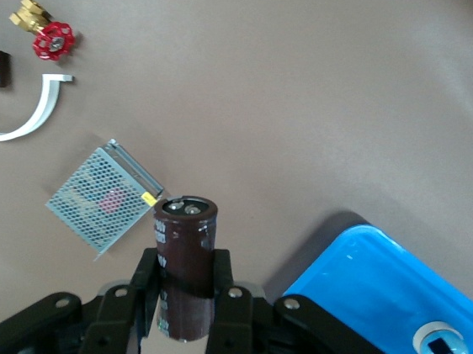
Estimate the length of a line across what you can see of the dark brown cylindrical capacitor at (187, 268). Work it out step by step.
True size ≈ 2.3 cm
Endpoints: (162, 268), (212, 268)
Apparent size = 212 − 162 = 50 px
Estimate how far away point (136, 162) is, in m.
0.437
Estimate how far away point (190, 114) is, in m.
0.425
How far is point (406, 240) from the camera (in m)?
0.452
